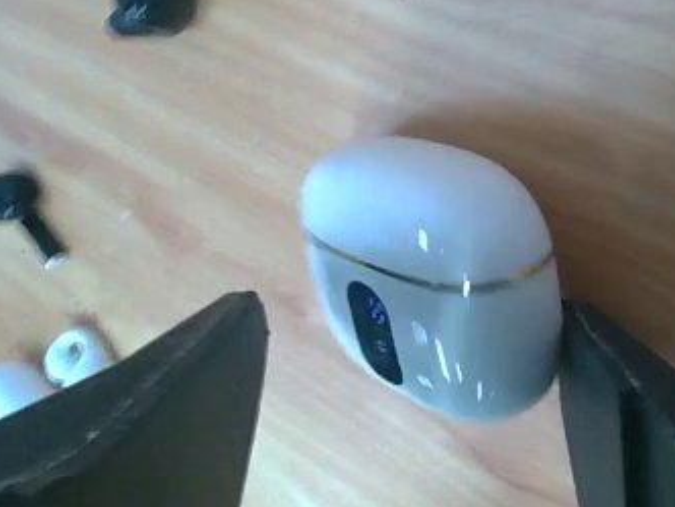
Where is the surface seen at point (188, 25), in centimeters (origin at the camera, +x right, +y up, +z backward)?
(-3.1, 4.9, -18.9)

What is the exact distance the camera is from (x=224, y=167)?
20.3cm

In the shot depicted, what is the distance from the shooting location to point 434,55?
0.478ft

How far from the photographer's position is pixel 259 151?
19.1cm

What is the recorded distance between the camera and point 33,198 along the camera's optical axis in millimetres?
275

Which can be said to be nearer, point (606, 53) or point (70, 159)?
point (606, 53)

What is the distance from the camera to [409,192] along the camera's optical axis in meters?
0.128

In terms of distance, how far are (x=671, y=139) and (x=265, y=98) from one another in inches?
3.51

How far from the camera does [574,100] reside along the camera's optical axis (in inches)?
5.10

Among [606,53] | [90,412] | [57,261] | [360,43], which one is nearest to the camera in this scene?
[90,412]

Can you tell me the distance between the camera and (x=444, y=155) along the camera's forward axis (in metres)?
0.131

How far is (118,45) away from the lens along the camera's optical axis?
21.2cm

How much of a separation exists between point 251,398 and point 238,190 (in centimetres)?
7.1

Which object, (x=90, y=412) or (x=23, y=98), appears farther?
(x=23, y=98)

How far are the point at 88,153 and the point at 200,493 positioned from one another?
14.9 centimetres

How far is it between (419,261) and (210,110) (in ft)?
0.285

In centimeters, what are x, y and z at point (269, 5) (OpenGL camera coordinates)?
(-1.3, 4.8, -16.9)

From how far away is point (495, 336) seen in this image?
128 millimetres

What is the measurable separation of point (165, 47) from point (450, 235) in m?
0.102

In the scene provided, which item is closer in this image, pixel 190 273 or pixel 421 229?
pixel 421 229

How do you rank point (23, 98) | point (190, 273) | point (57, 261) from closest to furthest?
1. point (190, 273)
2. point (23, 98)
3. point (57, 261)

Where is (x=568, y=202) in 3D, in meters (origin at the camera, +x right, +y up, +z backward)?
(0.038, 0.008, -0.138)

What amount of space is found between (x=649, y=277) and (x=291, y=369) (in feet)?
0.349
